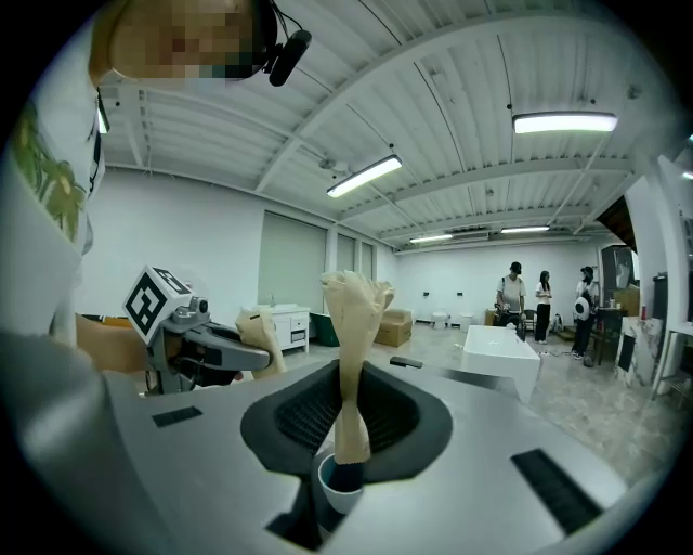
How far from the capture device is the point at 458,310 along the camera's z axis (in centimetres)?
459.4

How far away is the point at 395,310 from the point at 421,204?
2529 mm

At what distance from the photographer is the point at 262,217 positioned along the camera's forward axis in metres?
2.867

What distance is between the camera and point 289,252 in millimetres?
3411

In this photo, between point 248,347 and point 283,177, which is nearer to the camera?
point 248,347

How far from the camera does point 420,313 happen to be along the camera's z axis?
5.410 meters

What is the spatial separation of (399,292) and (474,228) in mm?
3305

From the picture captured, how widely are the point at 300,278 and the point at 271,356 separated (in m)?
3.559

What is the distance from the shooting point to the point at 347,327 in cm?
9.8

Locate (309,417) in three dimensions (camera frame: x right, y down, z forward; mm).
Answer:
(-21, 71, 69)

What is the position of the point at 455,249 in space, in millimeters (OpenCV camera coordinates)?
(3496, -1010, 4807)

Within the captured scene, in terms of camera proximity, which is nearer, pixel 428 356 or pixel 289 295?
pixel 428 356

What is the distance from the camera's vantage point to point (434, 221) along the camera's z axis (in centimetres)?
404.5

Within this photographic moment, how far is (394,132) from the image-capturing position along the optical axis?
5.182 ft

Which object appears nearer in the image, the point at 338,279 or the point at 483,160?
the point at 338,279

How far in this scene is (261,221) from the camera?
2.858 m

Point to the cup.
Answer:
(337, 482)

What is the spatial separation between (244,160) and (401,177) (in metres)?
2.593
